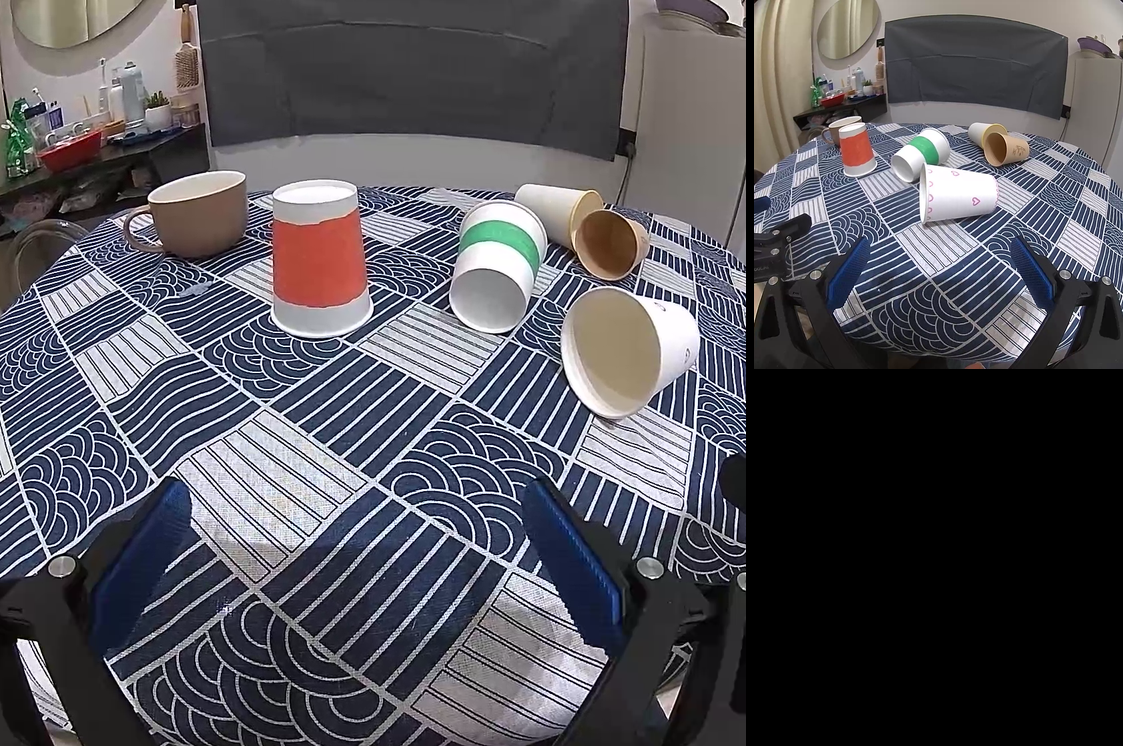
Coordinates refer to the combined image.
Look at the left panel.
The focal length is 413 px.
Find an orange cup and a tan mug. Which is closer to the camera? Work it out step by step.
Orange cup: pixel (318, 257), depth ≈ 24.2 cm
Tan mug: pixel (198, 214), depth ≈ 33.0 cm
Comparison: 24.2 < 33.0
Closer: orange cup
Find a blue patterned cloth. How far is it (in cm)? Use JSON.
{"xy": [289, 465], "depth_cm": 19.4}
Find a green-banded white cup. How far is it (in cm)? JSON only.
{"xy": [498, 264], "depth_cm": 24.3}
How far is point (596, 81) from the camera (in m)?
0.787
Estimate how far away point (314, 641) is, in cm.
12.9
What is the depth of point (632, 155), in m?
0.916
